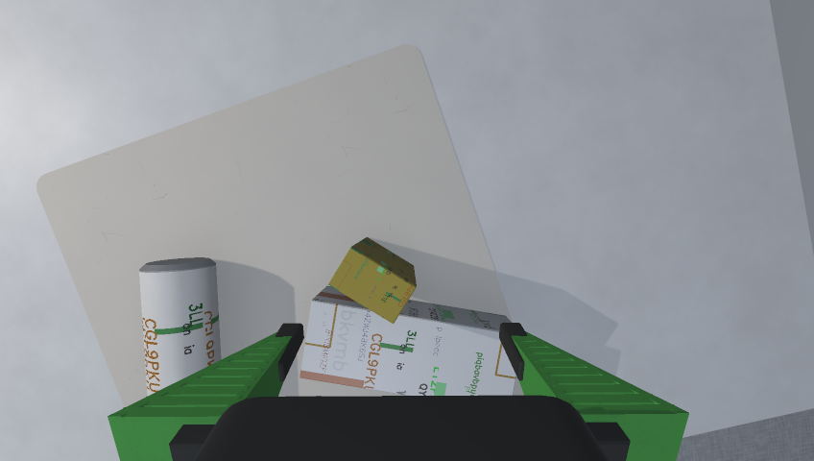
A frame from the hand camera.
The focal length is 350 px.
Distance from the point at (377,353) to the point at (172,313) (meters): 0.16
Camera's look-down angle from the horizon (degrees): 87
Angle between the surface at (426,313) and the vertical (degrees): 0
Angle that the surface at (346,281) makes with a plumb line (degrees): 90
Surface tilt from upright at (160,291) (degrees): 86
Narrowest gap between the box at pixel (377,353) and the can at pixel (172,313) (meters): 0.08
